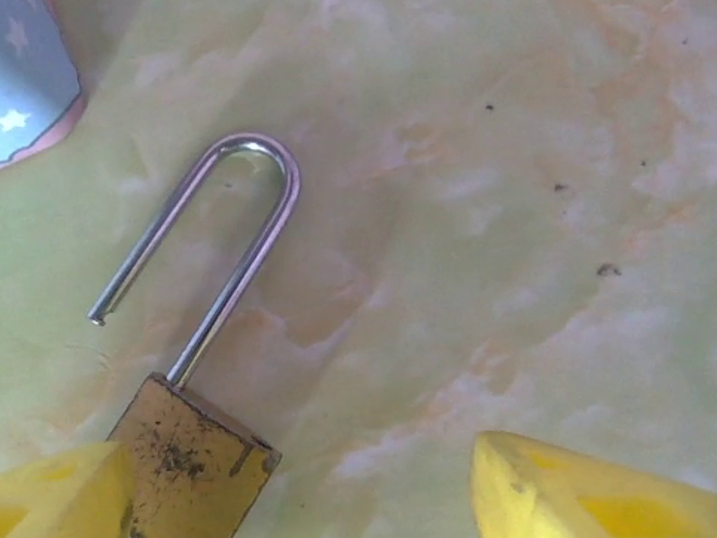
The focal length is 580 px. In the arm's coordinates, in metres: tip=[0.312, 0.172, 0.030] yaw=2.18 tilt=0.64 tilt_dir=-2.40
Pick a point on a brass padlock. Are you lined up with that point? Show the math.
Brass padlock: pixel (204, 467)
Spot straight below the gripper: (313, 443)
Gap right in the picture ~ -0.020 m
Gap up in the picture ~ -0.003 m
Picture right, in the arm's axes = (cos(yaw), sin(yaw)) = (cos(2.18), sin(2.18)) = (-0.572, 0.820)
Picture up, in the arm's axes = (-sin(yaw), cos(yaw)) = (-0.820, -0.572)
Move = gap right * picture right + gap up * picture up = -0.020 * (-0.572, 0.820) + (-0.003) * (-0.820, -0.572) = (0.014, -0.015) m
Goal = tip + move = (0.312, 0.172) + (0.014, -0.015) = (0.326, 0.157) m
Distance to move = sqrt(0.014**2 + (-0.015)**2) = 0.021 m
Lined up (within 0.02 m)? 0.021 >= 0.02, so no
